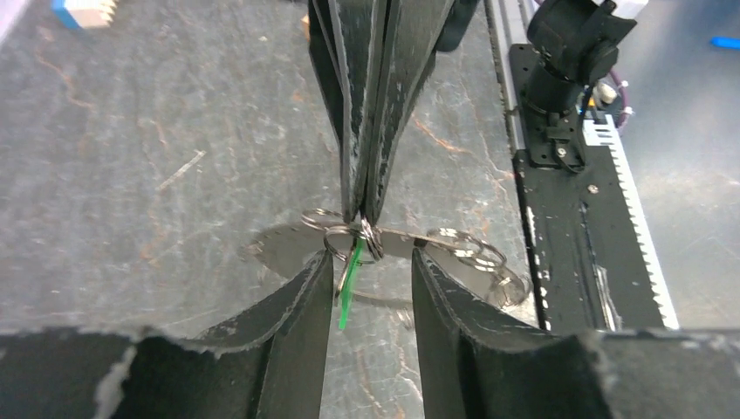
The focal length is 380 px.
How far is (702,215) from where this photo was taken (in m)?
0.412

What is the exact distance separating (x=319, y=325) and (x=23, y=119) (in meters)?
0.579

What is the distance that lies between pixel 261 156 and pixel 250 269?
0.138 meters

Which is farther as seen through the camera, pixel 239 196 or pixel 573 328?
pixel 239 196

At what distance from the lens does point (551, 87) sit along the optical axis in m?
0.428

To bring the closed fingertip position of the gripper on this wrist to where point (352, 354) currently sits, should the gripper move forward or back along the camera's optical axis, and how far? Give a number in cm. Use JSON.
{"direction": "forward", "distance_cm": 20.2}

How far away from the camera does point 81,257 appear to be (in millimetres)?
392

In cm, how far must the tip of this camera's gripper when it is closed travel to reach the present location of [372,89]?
6.9

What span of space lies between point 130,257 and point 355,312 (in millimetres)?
243

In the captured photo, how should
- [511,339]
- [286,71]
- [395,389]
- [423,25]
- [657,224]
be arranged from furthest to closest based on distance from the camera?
[286,71], [657,224], [395,389], [423,25], [511,339]

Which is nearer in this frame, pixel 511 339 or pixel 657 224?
pixel 511 339

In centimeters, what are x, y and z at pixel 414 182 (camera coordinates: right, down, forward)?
(4.5, -3.2, 43.2)

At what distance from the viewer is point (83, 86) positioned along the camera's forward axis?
19.57 inches

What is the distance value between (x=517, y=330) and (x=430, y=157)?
38.5 cm

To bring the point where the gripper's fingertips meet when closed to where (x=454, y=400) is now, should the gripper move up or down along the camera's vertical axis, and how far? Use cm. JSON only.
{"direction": "down", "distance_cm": 1.8}

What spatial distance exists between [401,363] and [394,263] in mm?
97

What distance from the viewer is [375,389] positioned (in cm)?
33.8

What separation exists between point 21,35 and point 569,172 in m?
0.770

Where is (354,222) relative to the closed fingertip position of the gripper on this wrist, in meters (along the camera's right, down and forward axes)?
(-0.005, -0.015, -0.024)

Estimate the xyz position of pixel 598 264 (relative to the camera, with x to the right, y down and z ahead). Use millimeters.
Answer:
(229, 55, 387)

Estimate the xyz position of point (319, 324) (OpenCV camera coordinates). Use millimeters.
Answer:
(-17, 34, 113)

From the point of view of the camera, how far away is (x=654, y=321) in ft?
1.186

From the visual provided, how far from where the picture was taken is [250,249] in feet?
1.298

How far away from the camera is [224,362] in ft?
0.149

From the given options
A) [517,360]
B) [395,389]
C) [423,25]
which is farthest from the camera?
[395,389]

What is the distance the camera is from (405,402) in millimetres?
333
